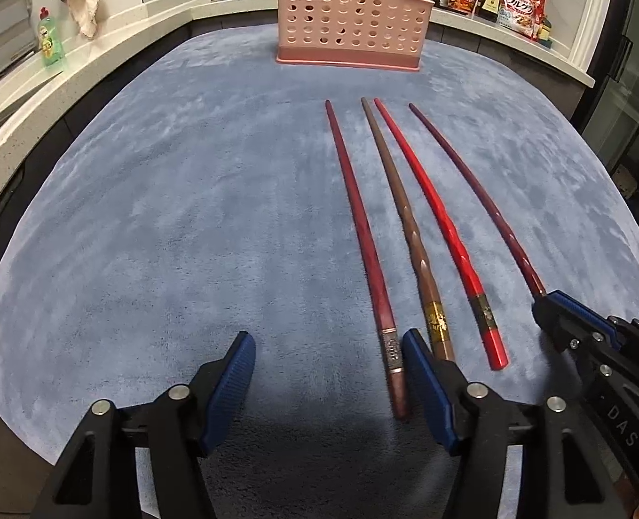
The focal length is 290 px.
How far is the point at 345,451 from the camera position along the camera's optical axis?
9.7 cm

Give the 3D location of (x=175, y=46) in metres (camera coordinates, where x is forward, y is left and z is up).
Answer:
(0.482, 0.344, 0.502)

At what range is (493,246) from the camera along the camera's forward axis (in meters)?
0.155

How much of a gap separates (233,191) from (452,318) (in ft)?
0.464

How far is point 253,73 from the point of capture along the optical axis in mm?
271

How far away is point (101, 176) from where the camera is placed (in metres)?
0.178

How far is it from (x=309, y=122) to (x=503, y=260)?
173mm

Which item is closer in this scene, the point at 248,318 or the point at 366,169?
the point at 248,318

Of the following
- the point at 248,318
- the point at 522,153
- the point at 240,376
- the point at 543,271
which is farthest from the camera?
the point at 522,153

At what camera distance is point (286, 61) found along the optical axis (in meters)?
0.289

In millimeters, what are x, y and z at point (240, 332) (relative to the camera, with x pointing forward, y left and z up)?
(116, 33, -31)

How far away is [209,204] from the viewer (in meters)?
0.161

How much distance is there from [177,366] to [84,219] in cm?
13.5

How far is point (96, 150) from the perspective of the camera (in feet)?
0.653

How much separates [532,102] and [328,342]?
1.537ft

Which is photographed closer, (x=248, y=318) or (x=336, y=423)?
(x=336, y=423)

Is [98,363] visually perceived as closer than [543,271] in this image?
Yes

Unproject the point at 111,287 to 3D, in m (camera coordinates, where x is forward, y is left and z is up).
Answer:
(0.129, 0.115, -0.016)

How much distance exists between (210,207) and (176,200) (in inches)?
1.03

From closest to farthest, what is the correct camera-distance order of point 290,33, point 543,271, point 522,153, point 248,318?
point 248,318, point 543,271, point 522,153, point 290,33

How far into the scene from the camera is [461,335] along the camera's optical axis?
0.409 ft

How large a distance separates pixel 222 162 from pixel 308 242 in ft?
0.293

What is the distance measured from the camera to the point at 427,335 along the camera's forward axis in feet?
0.410
